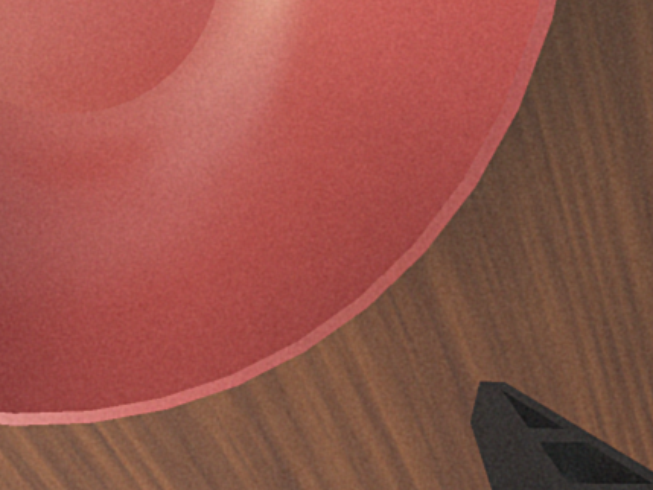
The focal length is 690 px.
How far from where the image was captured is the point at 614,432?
25.7 centimetres

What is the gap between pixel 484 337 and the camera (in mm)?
227

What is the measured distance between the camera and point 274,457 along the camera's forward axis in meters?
0.228

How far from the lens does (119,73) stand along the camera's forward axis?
0.164 m

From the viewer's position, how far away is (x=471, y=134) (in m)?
0.136

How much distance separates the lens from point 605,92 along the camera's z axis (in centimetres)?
20.1

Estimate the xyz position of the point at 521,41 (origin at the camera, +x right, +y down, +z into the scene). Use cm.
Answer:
(3.4, -3.6, 12.8)

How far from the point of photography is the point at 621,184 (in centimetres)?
21.5

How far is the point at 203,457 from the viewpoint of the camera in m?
0.222

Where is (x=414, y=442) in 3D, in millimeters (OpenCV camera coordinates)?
(29, 67, 239)
